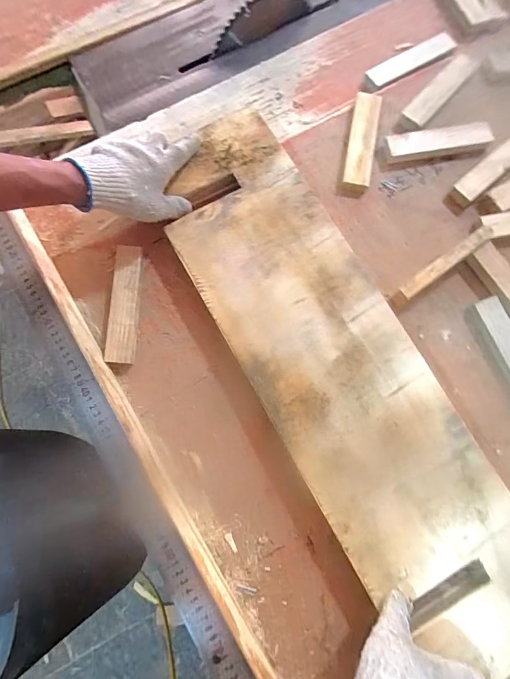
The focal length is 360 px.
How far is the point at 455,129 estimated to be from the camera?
517mm

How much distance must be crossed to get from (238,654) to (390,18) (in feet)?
3.004

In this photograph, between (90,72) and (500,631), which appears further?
(90,72)

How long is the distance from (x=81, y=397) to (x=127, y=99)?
1.577 ft

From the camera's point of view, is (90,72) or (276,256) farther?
(90,72)

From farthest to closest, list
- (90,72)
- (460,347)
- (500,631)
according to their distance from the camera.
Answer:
(90,72) > (460,347) > (500,631)

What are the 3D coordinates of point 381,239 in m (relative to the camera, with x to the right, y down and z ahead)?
(0.180, -0.143, 0.511)

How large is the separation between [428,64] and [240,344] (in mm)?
531

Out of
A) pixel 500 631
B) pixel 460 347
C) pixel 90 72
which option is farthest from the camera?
pixel 90 72

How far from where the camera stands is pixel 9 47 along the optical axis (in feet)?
1.849

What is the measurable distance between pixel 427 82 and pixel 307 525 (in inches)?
25.88

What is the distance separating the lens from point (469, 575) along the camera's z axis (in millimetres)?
415

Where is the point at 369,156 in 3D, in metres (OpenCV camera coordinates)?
(0.163, -0.260, 0.509)

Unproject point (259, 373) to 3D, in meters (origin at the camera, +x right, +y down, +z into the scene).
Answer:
(0.005, 0.042, 0.436)

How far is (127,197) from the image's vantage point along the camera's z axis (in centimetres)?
41.6

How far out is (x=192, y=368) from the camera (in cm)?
46.9

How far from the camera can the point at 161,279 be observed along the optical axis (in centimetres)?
49.2

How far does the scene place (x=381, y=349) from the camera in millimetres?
439

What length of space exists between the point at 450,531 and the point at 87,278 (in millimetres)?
550

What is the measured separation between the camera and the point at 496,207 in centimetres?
50.9

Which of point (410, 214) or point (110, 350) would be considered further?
point (410, 214)

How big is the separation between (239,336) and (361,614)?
1.159 ft

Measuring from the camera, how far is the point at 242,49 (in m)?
0.588
